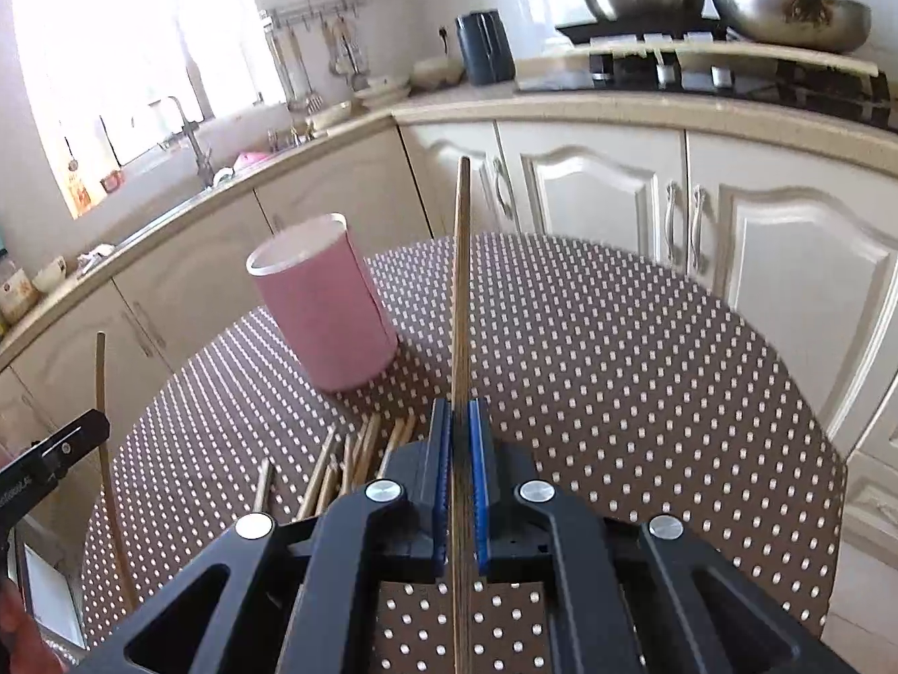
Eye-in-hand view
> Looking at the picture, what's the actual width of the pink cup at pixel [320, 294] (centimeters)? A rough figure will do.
8 centimeters
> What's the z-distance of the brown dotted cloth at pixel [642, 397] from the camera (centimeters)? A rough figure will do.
23 centimeters
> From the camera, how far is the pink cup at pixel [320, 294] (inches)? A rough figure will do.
11 inches
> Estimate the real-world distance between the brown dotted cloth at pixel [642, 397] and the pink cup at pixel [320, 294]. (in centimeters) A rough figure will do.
22 centimeters
